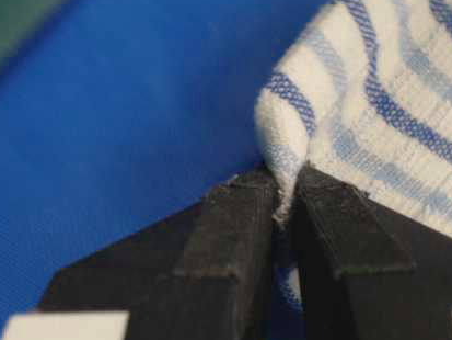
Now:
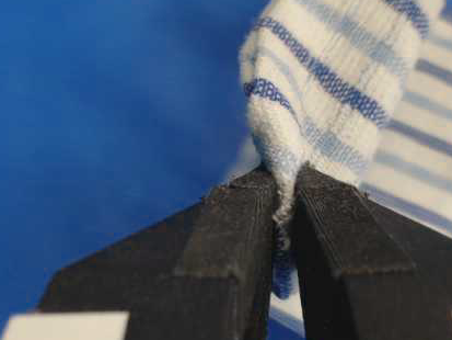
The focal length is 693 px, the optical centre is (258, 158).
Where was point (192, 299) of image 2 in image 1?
on the gripper
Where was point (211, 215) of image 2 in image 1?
on the gripper
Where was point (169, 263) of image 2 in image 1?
on the gripper
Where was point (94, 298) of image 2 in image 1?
on the gripper
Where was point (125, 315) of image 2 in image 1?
on the gripper
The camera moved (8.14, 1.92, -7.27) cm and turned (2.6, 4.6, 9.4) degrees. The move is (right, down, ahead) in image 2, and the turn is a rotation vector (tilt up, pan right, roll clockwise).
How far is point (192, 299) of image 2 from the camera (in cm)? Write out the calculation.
Match in image 1: it moves with the camera, so can't triangulate
Depth: about 7.7 cm
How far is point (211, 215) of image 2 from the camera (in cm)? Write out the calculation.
Match in image 1: it moves with the camera, so can't triangulate
Depth: about 10.8 cm
